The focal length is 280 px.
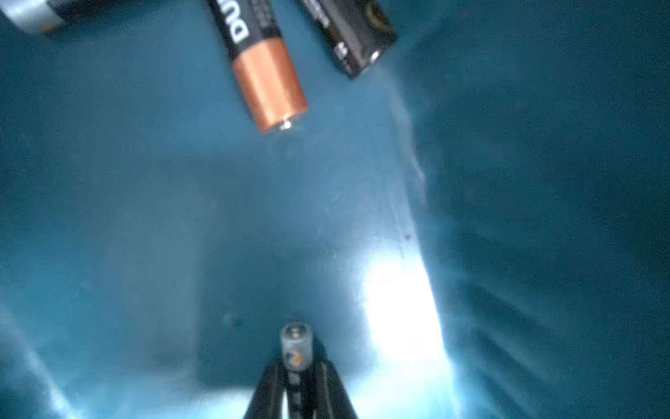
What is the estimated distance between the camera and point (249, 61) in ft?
0.210

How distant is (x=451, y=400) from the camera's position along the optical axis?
0.100 meters

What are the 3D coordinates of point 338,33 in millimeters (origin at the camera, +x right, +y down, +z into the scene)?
(0, -39, 68)

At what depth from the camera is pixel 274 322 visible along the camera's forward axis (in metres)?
0.086

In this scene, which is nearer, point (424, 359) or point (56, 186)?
point (56, 186)

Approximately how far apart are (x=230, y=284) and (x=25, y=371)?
0.071 m

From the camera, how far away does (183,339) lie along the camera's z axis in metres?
0.083

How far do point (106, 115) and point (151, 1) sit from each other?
0.029 m

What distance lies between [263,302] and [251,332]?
0.011 metres

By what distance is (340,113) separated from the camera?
3.03 inches

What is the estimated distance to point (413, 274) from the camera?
0.090 m

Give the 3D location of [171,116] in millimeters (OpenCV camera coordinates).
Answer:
(-44, -23, 71)

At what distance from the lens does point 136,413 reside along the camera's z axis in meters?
0.085

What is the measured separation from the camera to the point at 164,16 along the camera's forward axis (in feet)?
0.218

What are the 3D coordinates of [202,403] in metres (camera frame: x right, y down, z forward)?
(-0.045, 0.061, 0.088)

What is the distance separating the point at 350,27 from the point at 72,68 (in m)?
0.071

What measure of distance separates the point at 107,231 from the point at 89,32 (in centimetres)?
4.9

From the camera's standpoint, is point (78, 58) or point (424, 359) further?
point (424, 359)

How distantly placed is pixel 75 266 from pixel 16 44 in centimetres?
5.6

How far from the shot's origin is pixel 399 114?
7.9cm
